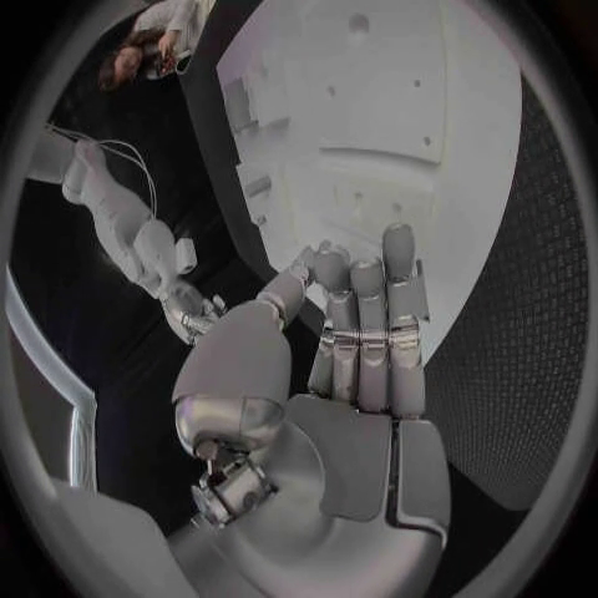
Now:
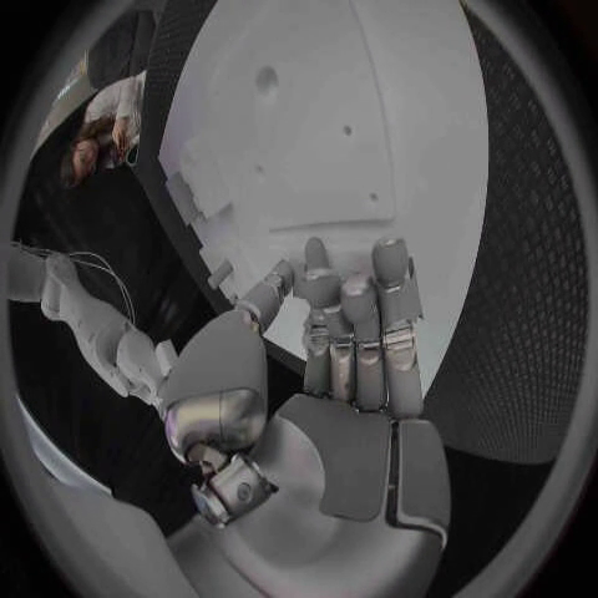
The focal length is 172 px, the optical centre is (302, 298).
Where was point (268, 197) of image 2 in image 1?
[331, 117]
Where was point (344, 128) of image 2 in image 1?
[414, 82]
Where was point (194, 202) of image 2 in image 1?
[249, 111]
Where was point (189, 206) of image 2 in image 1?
[242, 113]
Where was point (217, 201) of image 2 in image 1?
[277, 111]
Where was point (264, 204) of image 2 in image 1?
[325, 124]
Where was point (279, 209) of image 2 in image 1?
[339, 131]
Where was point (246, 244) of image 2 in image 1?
[292, 161]
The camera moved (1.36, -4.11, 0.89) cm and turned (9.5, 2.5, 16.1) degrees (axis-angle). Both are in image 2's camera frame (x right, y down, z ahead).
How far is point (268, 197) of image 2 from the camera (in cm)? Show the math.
Match in image 1: (331, 117)
Lens distortion: too large to triangulate
Depth by eye ~ 12.4 cm
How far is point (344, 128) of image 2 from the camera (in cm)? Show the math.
Match in image 1: (414, 82)
Lens distortion: too large to triangulate
Depth by eye ~ 6.7 cm
